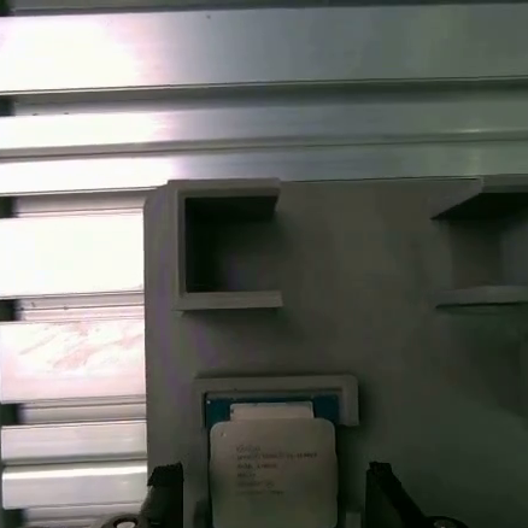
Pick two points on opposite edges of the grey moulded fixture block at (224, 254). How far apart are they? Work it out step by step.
Actual span ≈ 3.8 cm
Edges: (223, 181), (226, 308)
Span in pixels = sqrt((226 - 223)^2 + (308 - 181)^2) = 127 px
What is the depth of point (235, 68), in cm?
18.7
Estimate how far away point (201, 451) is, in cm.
17.3
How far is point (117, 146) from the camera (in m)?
0.187
